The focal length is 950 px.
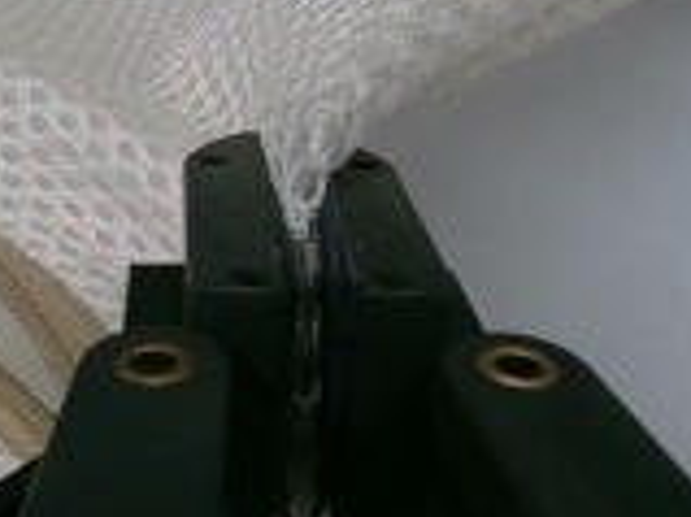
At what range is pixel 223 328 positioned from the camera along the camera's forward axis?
79 millimetres

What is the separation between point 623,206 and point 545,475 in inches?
5.23

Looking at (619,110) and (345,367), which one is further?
(619,110)

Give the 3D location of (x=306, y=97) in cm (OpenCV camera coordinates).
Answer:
(-0.5, -1.9, 11.2)

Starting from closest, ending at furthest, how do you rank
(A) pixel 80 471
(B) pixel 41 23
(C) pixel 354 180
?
1. (A) pixel 80 471
2. (C) pixel 354 180
3. (B) pixel 41 23

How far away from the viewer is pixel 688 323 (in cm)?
17.4

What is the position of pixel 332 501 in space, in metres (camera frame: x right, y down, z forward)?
(-0.001, 0.021, 0.084)

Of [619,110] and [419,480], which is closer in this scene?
[419,480]

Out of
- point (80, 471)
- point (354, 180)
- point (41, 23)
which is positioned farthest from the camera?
point (41, 23)

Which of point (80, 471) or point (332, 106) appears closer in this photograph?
point (80, 471)

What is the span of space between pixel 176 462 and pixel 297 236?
3.9 centimetres

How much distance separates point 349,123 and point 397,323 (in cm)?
3.6

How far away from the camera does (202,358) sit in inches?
2.79

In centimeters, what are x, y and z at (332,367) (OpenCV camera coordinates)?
(-0.1, 0.9, 8.3)

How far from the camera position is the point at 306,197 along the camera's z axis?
100 mm

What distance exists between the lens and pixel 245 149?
0.101 meters

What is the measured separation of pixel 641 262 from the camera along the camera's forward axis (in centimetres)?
18.0

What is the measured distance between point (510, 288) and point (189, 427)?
0.121 m

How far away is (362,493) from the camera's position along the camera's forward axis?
82 millimetres

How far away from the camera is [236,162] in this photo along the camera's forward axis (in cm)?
9.8

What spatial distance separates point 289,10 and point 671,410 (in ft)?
0.298

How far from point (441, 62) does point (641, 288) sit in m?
0.077

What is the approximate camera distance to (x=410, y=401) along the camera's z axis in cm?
7.9
